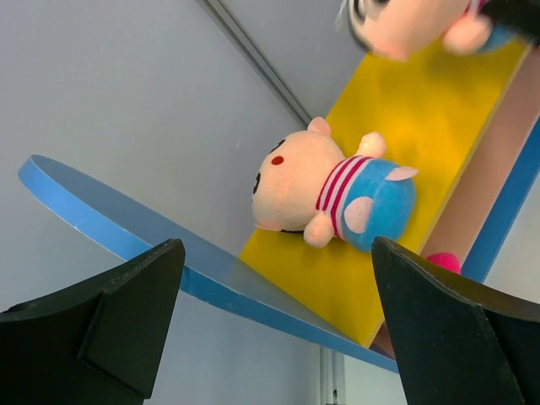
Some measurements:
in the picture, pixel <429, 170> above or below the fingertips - above
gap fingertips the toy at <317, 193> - 17 cm
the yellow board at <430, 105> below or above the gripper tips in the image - above
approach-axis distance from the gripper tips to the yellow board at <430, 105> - 24 cm
